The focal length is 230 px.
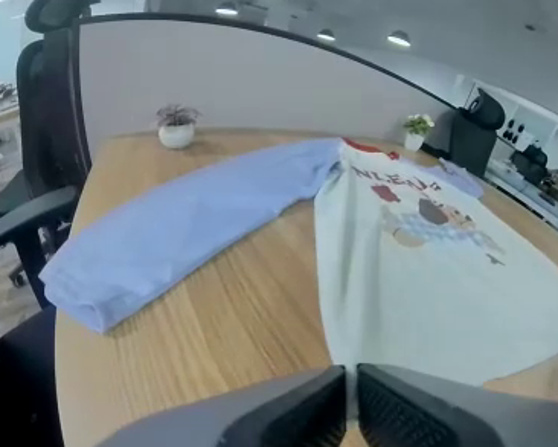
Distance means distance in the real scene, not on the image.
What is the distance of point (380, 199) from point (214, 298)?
0.286 meters

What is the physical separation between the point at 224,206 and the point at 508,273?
1.319ft

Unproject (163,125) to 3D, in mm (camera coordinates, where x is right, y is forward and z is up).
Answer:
(-200, 389, 166)

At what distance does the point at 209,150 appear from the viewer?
1.426ft

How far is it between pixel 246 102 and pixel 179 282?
1.696ft

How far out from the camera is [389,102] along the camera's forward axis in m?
0.751

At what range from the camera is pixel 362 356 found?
5.45 inches

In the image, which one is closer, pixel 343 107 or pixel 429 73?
pixel 343 107

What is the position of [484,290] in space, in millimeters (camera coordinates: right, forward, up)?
(239, 195, -76)

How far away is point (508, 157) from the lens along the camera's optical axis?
1.794 m

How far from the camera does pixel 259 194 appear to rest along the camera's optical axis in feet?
1.005

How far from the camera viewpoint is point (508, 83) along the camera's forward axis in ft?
10.049

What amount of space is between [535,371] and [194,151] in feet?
1.881

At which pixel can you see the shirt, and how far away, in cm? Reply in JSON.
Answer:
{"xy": [427, 282], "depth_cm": 20.2}

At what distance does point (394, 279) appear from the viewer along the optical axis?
0.203 m

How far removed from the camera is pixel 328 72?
0.602m

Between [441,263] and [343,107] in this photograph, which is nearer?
[441,263]

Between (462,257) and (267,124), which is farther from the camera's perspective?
(267,124)
